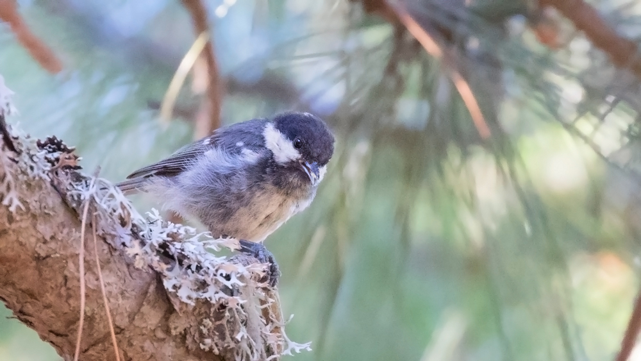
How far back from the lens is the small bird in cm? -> 26.1 centimeters
